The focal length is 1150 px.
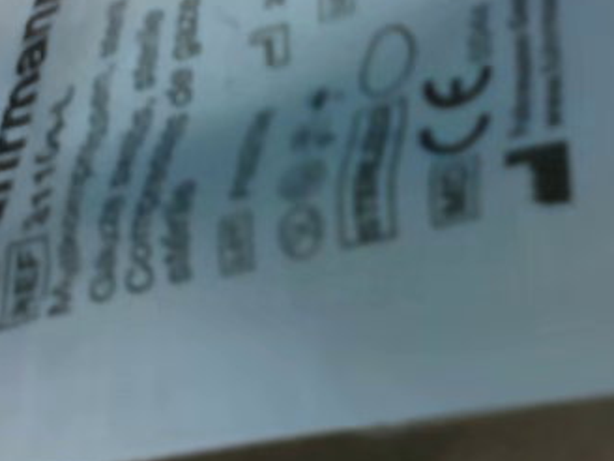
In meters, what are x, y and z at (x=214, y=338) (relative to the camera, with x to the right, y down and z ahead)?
(-0.007, 0.008, 0.087)

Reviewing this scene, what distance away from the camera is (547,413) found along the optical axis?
11.1 centimetres

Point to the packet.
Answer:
[352, 137]

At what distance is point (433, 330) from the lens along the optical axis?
0.263 ft

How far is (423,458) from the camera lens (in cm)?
10.8

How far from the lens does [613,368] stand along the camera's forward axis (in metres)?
0.07

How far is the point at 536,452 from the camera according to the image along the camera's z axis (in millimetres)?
109

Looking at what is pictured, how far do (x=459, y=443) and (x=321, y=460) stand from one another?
13 millimetres

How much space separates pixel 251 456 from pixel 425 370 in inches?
1.29

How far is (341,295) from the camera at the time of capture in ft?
0.27

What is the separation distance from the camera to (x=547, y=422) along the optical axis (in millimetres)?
111

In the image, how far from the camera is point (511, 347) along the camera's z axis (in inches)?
3.06

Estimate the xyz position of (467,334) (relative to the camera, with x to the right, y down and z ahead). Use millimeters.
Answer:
(11, 7, 79)

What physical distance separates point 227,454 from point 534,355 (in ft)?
0.13
